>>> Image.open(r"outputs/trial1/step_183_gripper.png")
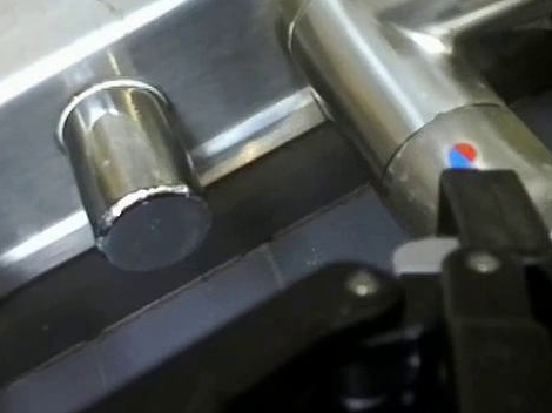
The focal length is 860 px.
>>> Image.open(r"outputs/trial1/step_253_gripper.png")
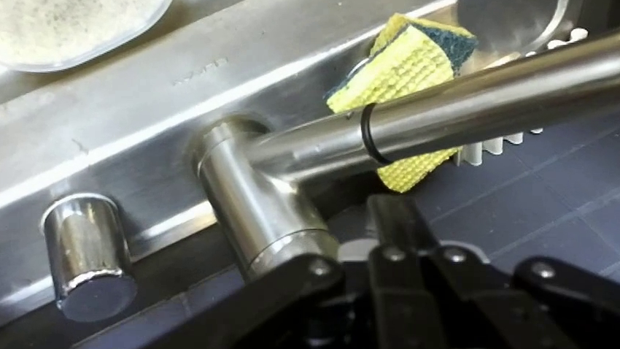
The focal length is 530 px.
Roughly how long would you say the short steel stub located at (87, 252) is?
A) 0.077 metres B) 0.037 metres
A
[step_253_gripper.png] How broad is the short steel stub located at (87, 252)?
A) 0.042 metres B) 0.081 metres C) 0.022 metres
A
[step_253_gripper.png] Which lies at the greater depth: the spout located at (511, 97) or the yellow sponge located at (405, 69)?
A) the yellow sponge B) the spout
A
